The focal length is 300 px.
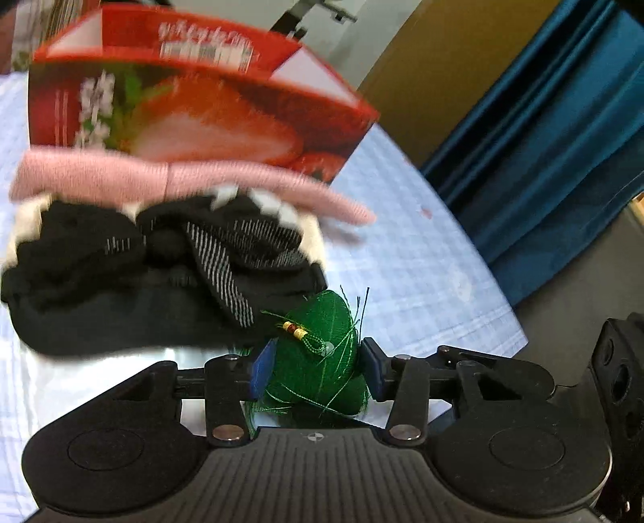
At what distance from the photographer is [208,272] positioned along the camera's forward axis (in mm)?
161

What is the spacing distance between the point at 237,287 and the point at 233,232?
0.107ft

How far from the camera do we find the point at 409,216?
42.7 cm

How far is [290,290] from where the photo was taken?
20.3 cm

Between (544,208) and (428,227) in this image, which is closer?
(428,227)

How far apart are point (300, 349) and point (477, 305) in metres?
0.34

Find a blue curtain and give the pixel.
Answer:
[543, 141]

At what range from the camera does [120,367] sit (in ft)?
0.47

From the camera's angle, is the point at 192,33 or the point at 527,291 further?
the point at 527,291

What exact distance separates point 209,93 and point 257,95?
0.119ft

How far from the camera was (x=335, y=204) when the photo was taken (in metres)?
0.27

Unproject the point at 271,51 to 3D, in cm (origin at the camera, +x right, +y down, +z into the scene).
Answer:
(-6.3, -31.1, 33.8)

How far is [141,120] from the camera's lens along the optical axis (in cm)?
16.9

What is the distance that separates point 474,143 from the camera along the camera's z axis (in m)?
0.77

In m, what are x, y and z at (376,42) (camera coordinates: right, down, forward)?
(0.197, -0.746, 0.758)

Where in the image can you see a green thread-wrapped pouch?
(317,354)

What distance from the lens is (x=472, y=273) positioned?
1.387 feet

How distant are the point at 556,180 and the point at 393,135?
0.47 m
